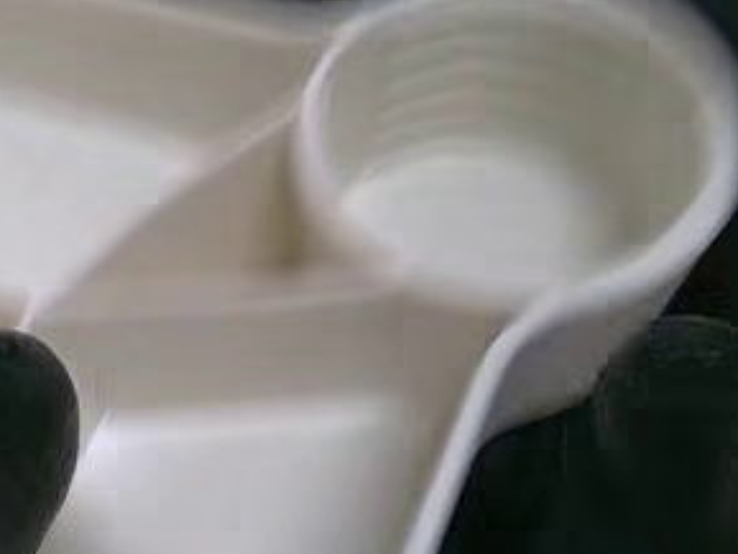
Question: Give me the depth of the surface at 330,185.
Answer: It's 12.9 cm away.

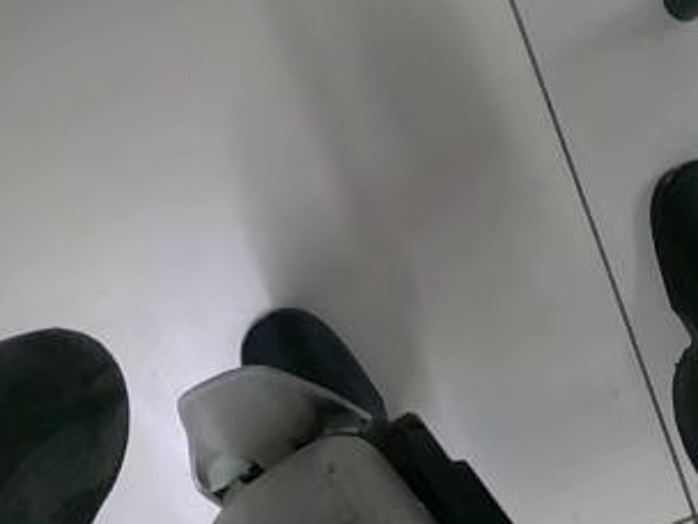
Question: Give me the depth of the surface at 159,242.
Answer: It's 59.1 cm away.

